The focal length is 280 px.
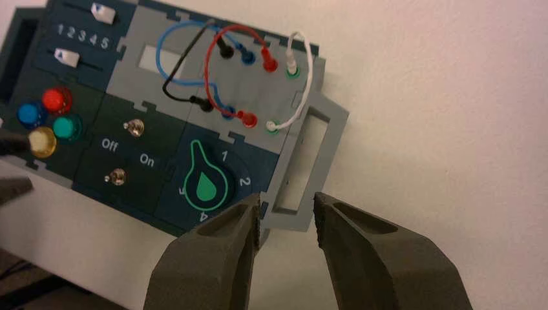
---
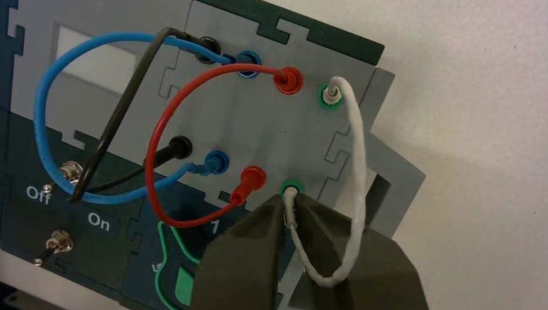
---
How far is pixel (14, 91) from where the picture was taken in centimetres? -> About 17.4 centimetres
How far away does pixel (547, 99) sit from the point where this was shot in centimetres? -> About 20.6 centimetres
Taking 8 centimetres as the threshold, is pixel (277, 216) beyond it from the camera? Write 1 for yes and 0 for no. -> 1
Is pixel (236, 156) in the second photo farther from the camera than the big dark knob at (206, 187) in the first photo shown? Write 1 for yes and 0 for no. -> 0
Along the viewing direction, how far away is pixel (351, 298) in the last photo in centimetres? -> About 6.9 centimetres
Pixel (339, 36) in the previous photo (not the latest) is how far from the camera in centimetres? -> About 34.6 centimetres
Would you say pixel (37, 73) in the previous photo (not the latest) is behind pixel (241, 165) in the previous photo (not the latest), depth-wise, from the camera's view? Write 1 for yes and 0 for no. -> 1
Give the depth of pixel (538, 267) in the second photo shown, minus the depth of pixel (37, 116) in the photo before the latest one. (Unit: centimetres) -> -5.8 centimetres
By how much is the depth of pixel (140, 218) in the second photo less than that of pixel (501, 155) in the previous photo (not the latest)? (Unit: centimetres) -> 12.8 centimetres
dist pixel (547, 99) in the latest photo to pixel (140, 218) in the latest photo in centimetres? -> About 30.3 centimetres
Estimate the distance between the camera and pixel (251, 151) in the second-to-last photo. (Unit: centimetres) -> About 26.4 centimetres
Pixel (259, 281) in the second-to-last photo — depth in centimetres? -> About 33.7 centimetres
